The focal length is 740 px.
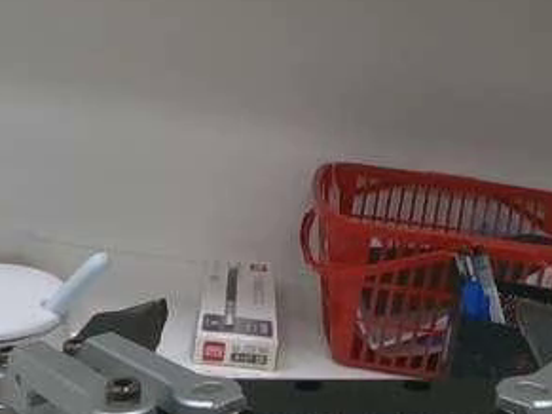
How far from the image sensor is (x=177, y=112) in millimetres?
657

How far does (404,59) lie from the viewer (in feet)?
2.08

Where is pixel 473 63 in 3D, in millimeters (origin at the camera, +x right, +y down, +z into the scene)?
(172, -125, 633)

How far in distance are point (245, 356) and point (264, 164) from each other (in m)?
0.20

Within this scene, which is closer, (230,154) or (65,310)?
(65,310)

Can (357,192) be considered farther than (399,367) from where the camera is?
Yes

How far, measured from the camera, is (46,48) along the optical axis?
64.6cm

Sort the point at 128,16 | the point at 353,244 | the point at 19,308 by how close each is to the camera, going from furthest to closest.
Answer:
the point at 128,16 > the point at 353,244 > the point at 19,308

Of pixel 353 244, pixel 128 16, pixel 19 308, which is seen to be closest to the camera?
pixel 19 308

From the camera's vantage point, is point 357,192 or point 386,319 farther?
point 357,192

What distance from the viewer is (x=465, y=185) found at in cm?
65.0

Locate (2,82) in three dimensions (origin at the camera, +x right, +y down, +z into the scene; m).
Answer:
(-0.240, -0.110, 0.656)

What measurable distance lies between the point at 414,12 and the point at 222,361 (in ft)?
1.08

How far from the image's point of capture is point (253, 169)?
66.9 centimetres

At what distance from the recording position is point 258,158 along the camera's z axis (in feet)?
2.18

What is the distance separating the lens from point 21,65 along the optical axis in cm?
65.1

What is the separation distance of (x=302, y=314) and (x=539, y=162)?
253 millimetres

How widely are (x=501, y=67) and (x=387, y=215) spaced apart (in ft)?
0.54

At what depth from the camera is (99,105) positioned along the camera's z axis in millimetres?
658

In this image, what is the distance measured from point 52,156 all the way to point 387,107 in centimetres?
30.3

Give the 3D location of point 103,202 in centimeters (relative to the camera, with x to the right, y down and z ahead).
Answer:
(-15.6, -0.5, 68.3)

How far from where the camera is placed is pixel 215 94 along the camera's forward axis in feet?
2.13

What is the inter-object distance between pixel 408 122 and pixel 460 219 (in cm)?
9.8
